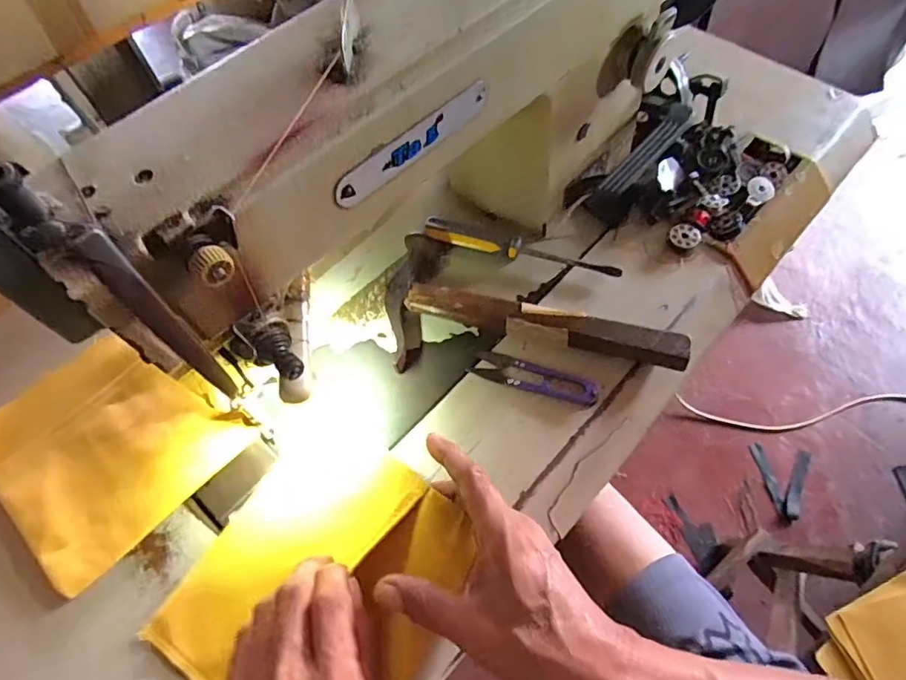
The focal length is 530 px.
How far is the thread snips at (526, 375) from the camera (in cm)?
40.0
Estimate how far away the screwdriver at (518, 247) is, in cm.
45.1
